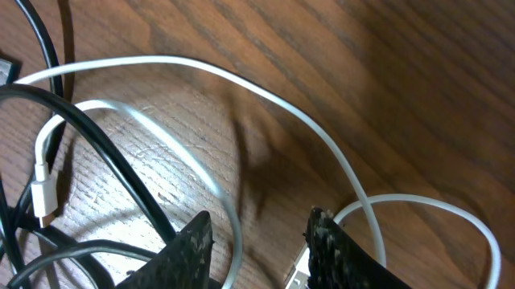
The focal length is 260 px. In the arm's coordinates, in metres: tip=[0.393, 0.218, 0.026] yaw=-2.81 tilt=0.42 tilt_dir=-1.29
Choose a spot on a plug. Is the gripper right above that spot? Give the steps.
Plug: pixel (43, 185)
Spot straight below the gripper: (253, 213)
Gap right in the picture ~ -0.095 m
Gap up in the picture ~ 0.015 m
Picture right, in the arm's axes = (cos(yaw), sin(yaw)) = (cos(-2.81), sin(-2.81)) = (-0.946, -0.326)
Picture up, in the arm's axes = (-sin(yaw), cos(yaw)) = (0.326, -0.946)
Move = gap right * picture right + gap up * picture up = -0.095 * (-0.946, -0.326) + 0.015 * (0.326, -0.946) = (0.095, 0.017) m
Goal = tip + move = (0.393, 0.218) + (0.095, 0.017) = (0.488, 0.235) m
Length of the move = sqrt(0.095**2 + 0.017**2) = 0.097 m
Lined up (within 0.02 m)? 0.097 >= 0.02, so no
